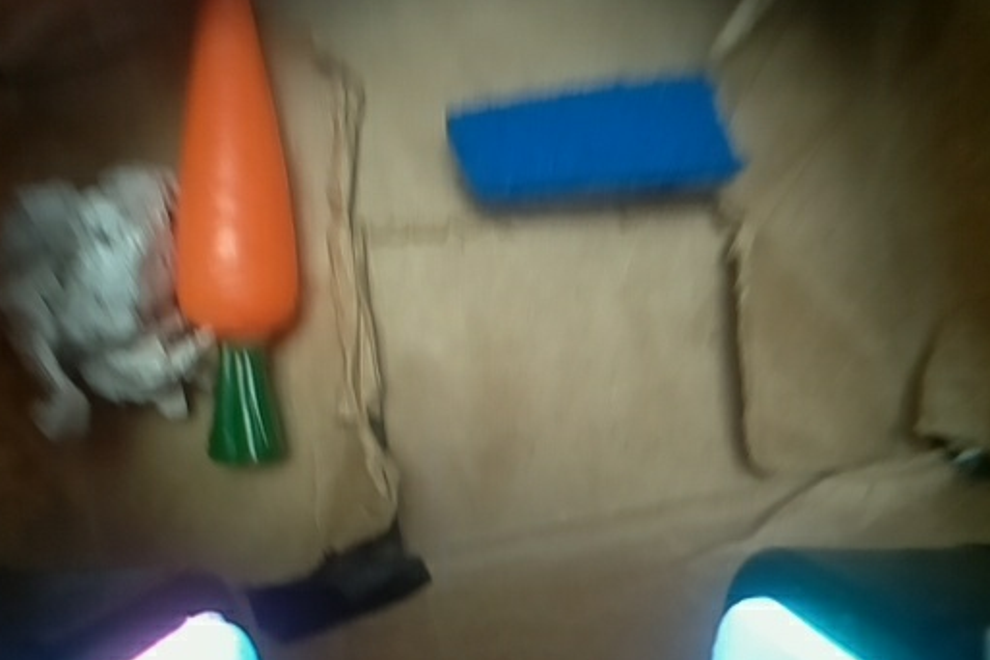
What would a ruler say the blue sponge is, lengthwise? Reply in plain English.
Somewhere around 68 mm.
Give the 3D distance separating the crumpled grey wad located at [87, 294] and the orange carrot located at [236, 186]. Reply in plain English.
Roughly 42 mm.
For a 50 mm opening, is the blue sponge narrow enough?
yes
